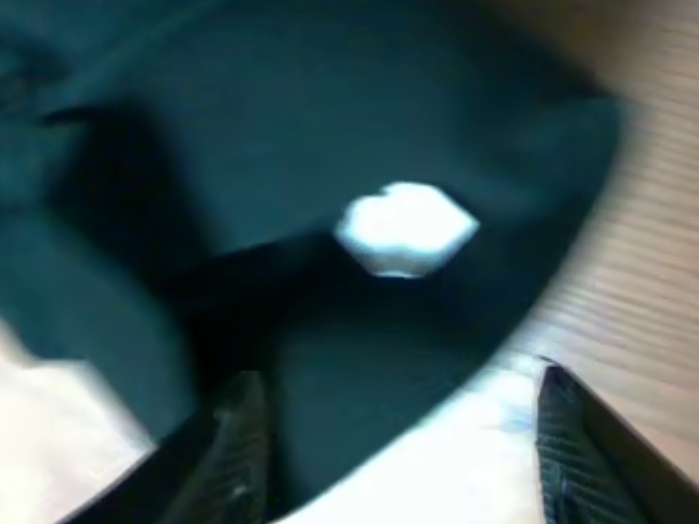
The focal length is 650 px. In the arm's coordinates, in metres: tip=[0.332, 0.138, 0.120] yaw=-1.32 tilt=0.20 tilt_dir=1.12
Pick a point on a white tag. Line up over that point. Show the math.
White tag: pixel (405, 226)
Spot straight below the gripper: (460, 173)
Error right in the picture ≈ -0.017 m
Error up in the picture ≈ -0.017 m
Picture right, in the arm's axes = (cos(yaw), sin(yaw)) = (cos(-1.32), sin(-1.32)) = (0.248, -0.969)
Picture up, in the arm's axes = (-sin(yaw), cos(yaw)) = (0.969, 0.248)
Move = error right × picture right + error up × picture up = -0.017 × (0.248, -0.969) + (-0.017) × (0.969, 0.248) = (-0.021, 0.012) m
Target = tip + move = (0.332, 0.138) + (-0.021, 0.012) = (0.311, 0.150) m
Distance to move = √((-0.021)² + 0.012²) = 0.024 m
Already lined up (within 0.02 m)? 0.024 ≥ 0.02, so no
